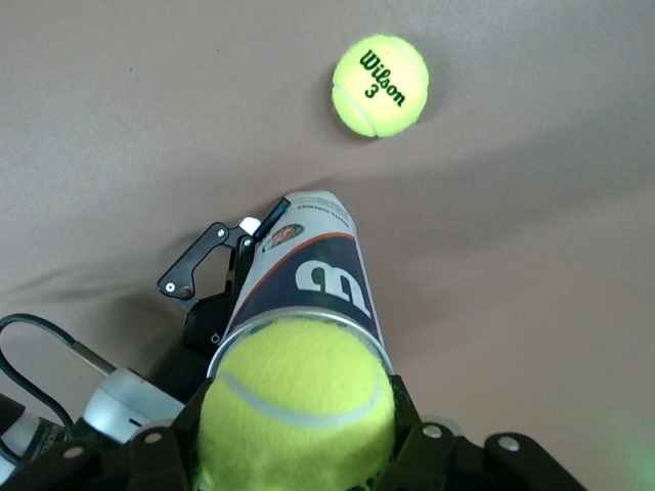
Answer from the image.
Prompt: Measured from the camera, is the point near 307,281 farther than pixel 179,133?
Response: no

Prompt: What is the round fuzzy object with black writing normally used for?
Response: Playing tennis.

Prompt: I want to know how far pixel 312,434 is from the camera.
Response: approx. 0.107m

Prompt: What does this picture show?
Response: A yellow-green tennis ball sits between black gripper parts in front of a white and dark blue can, with another ball on the plain grey surface beyond.

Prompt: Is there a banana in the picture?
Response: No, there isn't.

Prompt: I want the one farther from the camera, pixel 618,454 or pixel 112,313.
Response: pixel 618,454

Prompt: Let me know the depth of the tennis ball near 295,403.
Response: approx. 0.112m

